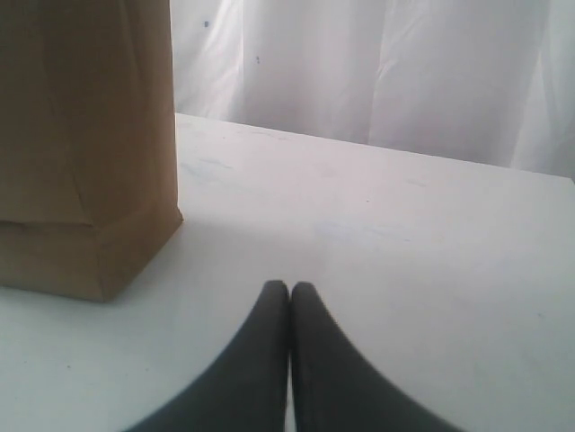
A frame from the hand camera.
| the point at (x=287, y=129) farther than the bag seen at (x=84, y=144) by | 20.7 inches |
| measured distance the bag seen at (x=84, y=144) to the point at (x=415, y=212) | 14.9 inches |
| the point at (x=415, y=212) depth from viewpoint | 21.2 inches |
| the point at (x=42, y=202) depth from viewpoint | 13.0 inches |
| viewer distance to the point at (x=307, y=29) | 29.2 inches |
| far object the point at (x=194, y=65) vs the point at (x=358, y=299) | The point at (x=194, y=65) |
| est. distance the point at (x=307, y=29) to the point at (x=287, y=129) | 7.1 inches |
